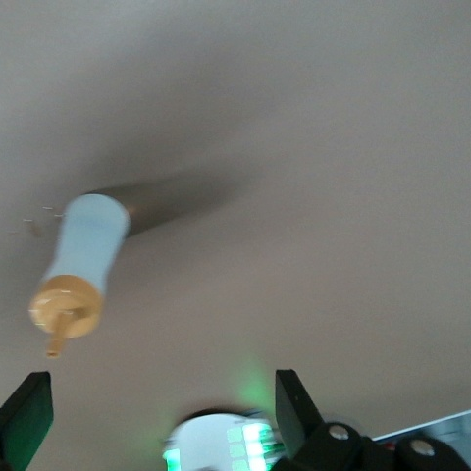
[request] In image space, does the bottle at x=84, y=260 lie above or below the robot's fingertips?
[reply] above
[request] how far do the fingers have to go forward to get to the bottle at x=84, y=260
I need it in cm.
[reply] 18.1
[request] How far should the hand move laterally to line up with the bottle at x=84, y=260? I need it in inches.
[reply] left: 3.2
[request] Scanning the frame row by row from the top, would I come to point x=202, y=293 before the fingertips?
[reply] yes
